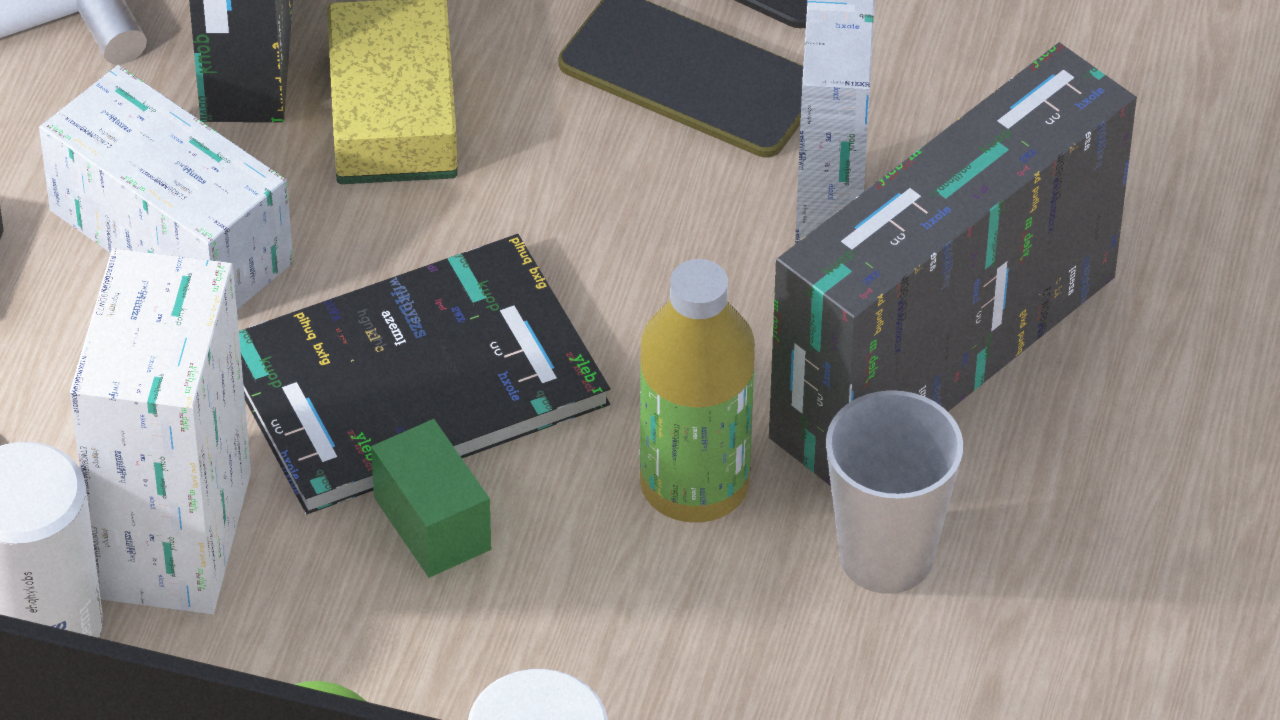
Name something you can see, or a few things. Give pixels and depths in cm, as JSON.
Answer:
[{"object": "phone", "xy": [688, 73], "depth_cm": 293.0}, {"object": "block", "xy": [431, 498], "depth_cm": 268.6}]

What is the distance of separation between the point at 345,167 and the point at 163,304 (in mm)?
297

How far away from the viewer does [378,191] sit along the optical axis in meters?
2.88

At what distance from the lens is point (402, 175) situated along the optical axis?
2.88 metres

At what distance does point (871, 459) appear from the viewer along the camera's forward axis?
8.848ft

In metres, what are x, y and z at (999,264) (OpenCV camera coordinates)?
(0.194, -0.051, 2.721)

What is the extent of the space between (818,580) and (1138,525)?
7.01 inches

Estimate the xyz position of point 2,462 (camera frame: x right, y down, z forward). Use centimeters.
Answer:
(-32.8, 5.3, 260.2)

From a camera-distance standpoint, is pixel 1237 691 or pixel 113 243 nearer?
pixel 1237 691

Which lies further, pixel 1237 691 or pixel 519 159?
pixel 519 159

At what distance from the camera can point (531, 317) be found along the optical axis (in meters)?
2.81

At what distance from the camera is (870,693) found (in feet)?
8.74

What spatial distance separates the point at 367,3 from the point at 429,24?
0.04 metres

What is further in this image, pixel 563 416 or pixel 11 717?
pixel 563 416

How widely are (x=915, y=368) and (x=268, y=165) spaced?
41.8 cm

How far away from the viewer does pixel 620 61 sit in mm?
2936

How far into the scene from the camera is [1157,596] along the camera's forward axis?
2704 millimetres

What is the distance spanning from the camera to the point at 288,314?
2.81 m
